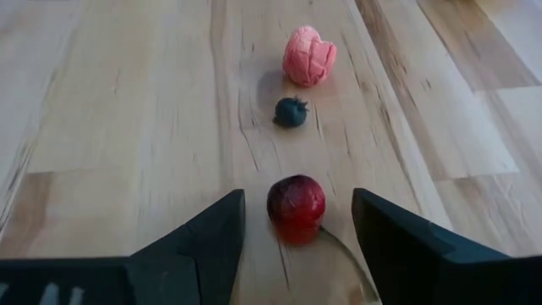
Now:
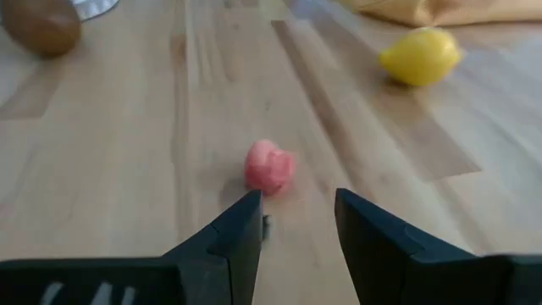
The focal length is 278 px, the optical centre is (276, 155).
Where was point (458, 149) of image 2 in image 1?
[517, 62]
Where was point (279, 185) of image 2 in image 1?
[321, 73]
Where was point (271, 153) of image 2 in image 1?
[314, 40]
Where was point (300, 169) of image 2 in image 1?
[340, 66]
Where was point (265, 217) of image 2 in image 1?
[302, 104]
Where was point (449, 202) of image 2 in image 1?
[495, 113]
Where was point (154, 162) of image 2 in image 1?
[193, 48]
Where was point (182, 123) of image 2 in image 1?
[220, 13]
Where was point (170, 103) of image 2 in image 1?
out of view
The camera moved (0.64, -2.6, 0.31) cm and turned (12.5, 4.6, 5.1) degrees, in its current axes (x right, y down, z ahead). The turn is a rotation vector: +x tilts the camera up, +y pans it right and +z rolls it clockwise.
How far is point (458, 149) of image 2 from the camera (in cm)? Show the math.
In image 1: (517, 62)
Lens distortion: small
Corrected for the turn = (517, 62) rotated by (-12.5, -4.6, -5.1) degrees = (464, 112)
Disparity in y = 112 - 149 = -37 px
Pixels from centre = 112 - 155 = -43 px
Depth = (focal length * move down - pixels from centre * move ahead) / disparity = (278 * (-2.6) - (-43) * 0.31) / (-37) = (-722.8 - (-13.33)) / (-37) = -709.47 / (-37) = 19.2 cm
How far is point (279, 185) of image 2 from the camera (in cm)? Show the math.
In image 1: (321, 73)
Lens distortion: small
Corrected for the turn = (321, 73) rotated by (-12.5, -4.6, -5.1) degrees = (293, 134)
Disparity in y = 134 - 185 = -51 px
Pixels from centre = 134 - 155 = -21 px
Depth = (focal length * move down - pixels from centre * move ahead) / disparity = (278 * (-2.6) - (-21) * 0.31) / (-51) = (-722.8 - (-6.51)) / (-51) = -716.29 / (-51) = 14.0 cm
